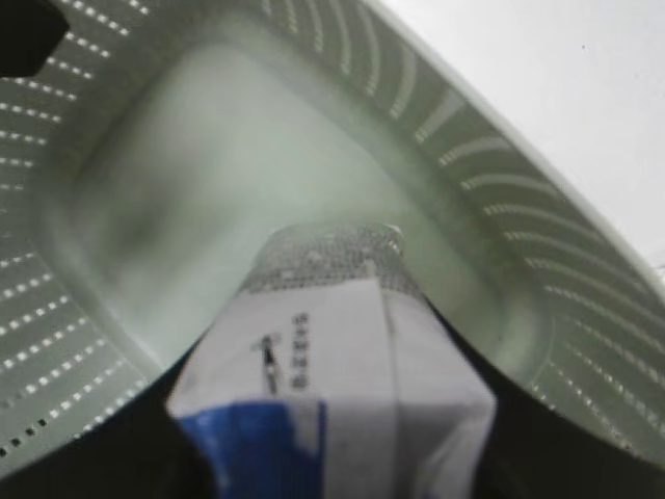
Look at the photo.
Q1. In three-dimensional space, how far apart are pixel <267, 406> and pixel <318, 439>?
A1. around 7 mm

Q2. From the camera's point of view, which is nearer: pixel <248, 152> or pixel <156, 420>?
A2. pixel <156, 420>

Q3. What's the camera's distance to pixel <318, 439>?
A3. around 61 mm

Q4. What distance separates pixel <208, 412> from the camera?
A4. around 64 mm

